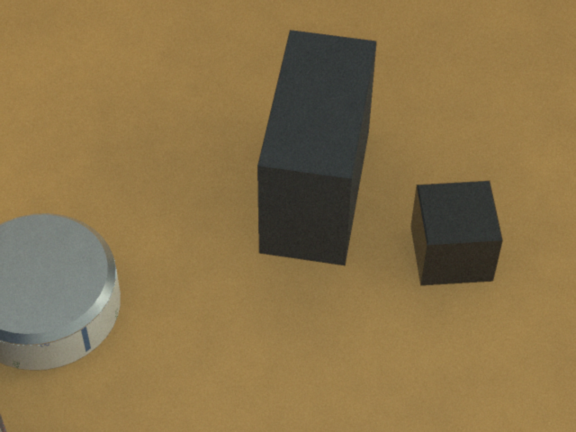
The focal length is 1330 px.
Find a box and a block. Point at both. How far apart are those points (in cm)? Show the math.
Box: pixel (315, 147), depth ≈ 70.4 cm
Block: pixel (455, 232), depth ≈ 72.1 cm
Gap in the image plane ≈ 8.9 cm
Depth gap = 72.1 - 70.4 = 1.7 cm
Total distance = √(gap in the image plane² + depth gap²) = √(8.9² + 1.7²) = 9.1 cm
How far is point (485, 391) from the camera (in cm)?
71.0
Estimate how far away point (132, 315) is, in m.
0.736
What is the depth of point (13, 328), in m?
0.690
